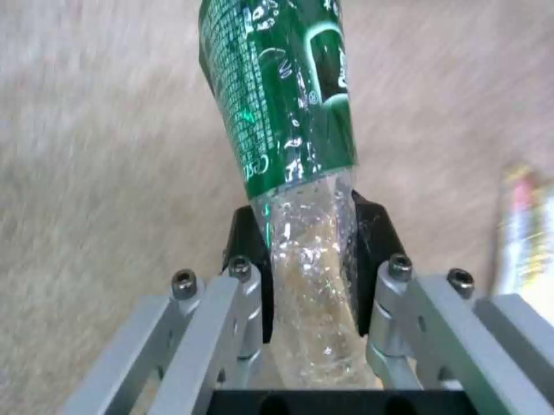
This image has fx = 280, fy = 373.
depth reading for the spot at x=131, y=140:
9.3 in
further back: the spot at x=441, y=98 or the spot at x=104, y=219:
The spot at x=441, y=98
the spot at x=296, y=255-to-spot at x=549, y=219 depth gap:
9.3 in
greater camera distance (the spot at x=441, y=295, the spot at x=42, y=102):
The spot at x=42, y=102
est. distance the spot at x=42, y=102 to the spot at x=549, y=219:
21.2 in
